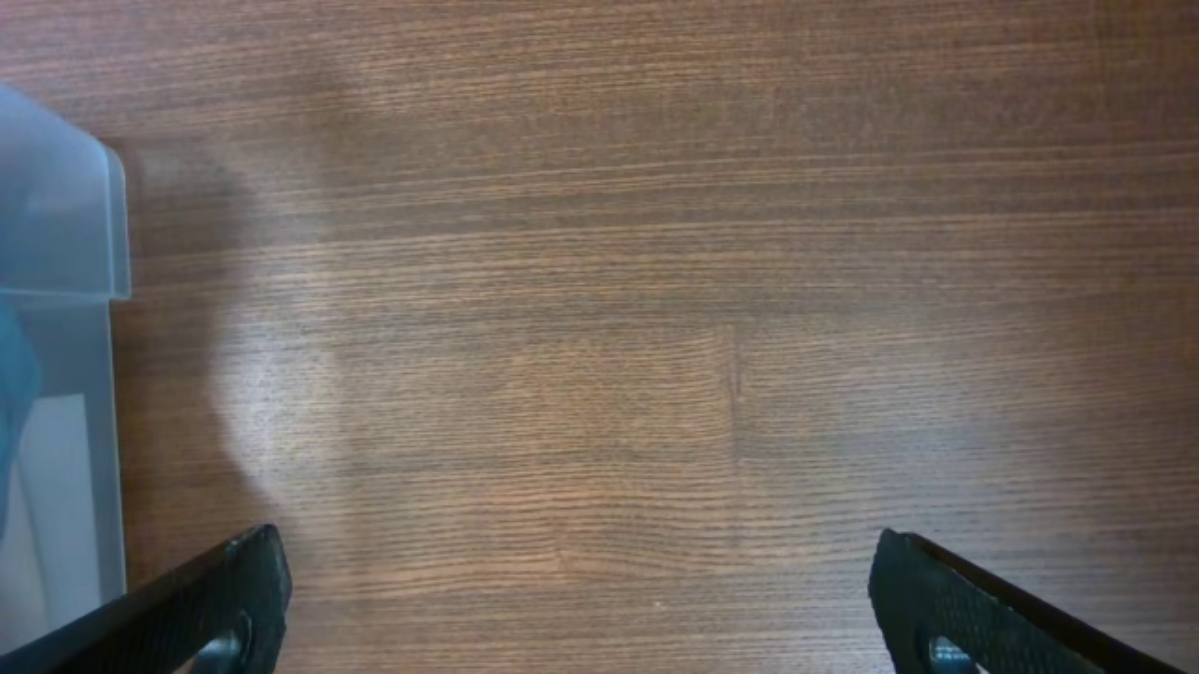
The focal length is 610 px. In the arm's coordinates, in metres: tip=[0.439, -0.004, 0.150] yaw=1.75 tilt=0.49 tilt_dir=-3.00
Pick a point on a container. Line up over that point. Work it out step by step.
Container: at (64, 236)
Where the gripper would land: (589, 443)
Gap right in the image: about -0.200 m
Gap up in the image: about 0.080 m
Image right, in the arm's axes = (cos(yaw), sin(yaw)) = (cos(1.75), sin(1.75)) = (-0.178, 0.984)
Image up, in the arm's axes = (-sin(yaw), cos(yaw)) = (-0.984, -0.178)
Move = gap right * image right + gap up * image up = -0.200 * (-0.178, 0.984) + 0.080 * (-0.984, -0.178) = (-0.043, -0.211) m
Goal = tip + move = (0.439, -0.004) + (-0.043, -0.211) = (0.396, -0.215) m
Distance to move = sqrt((-0.043)^2 + (-0.211)^2) = 0.215 m
Lined up before moving (within 0.02 m)? 0.215 >= 0.02, so no
